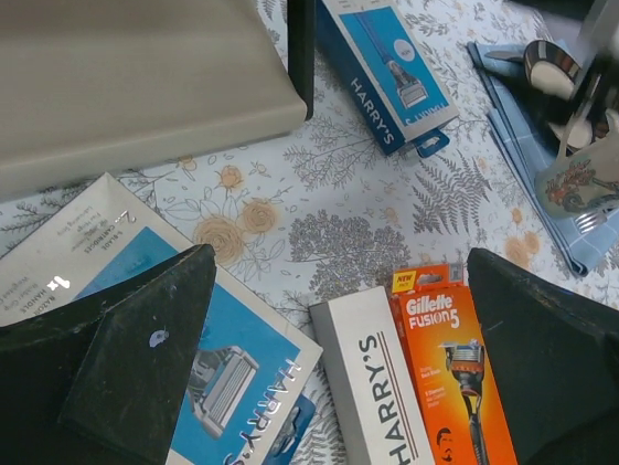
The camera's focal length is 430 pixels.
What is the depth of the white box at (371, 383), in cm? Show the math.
Physical size ≈ 6.2 cm
Endpoints: (332, 394), (409, 374)
Apparent size = √((409 - 332)² + (394 - 374)²) = 80 px
Depth = focal length · physical size / apparent size = 430 · 6.2 / 80 = 33.3 cm
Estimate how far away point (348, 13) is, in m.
0.445
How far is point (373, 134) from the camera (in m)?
0.451
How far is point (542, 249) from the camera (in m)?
0.561
